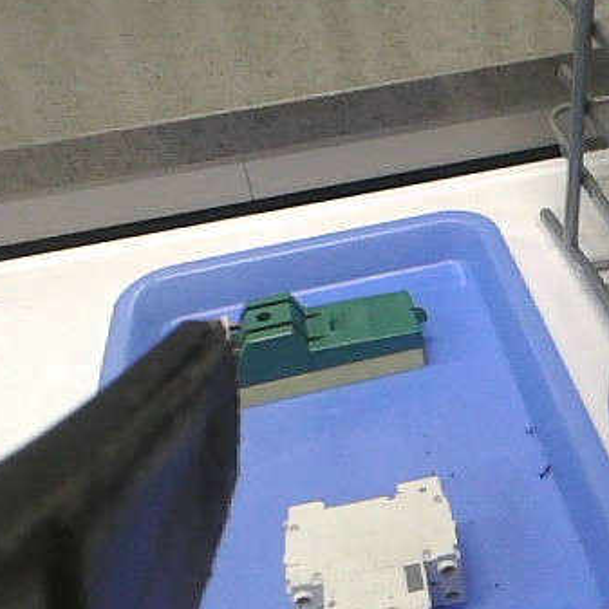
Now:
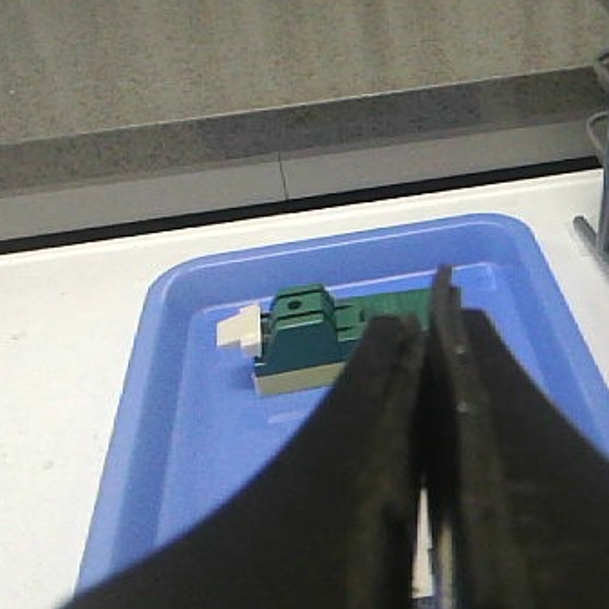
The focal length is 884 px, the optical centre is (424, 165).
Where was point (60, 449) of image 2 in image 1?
hidden
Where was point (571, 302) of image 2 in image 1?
[540, 297]
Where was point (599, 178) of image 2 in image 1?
[562, 168]
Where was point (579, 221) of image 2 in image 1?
[545, 213]
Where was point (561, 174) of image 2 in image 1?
[525, 164]
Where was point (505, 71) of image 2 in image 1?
[466, 63]
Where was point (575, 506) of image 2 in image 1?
on the gripper
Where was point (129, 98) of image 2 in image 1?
[86, 103]
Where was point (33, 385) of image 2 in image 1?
[4, 406]
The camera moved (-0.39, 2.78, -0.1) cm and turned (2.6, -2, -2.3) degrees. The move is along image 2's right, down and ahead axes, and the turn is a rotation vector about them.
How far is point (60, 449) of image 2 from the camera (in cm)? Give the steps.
Match in image 1: hidden, so can't triangulate
Depth by eye ≈ 51.3 cm
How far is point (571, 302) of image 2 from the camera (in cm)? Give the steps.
Match in image 1: (540, 297)
Lens distortion: small
With the camera's turn undone = (540, 297) rotated by (-2.6, 2, 2.3) degrees = (566, 344)
Shift in y = 344 − 302 = 42 px
Pixels from centre = 344 − 165 = 179 px
Depth = (focal length × move down − pixels from centre × move ahead) / shift = (884 × 2.78 − 179 × (-0.1)) / 42 = (2457.52 − (-17.9)) / 42 = 2475.42 / 42 = 58.9 cm
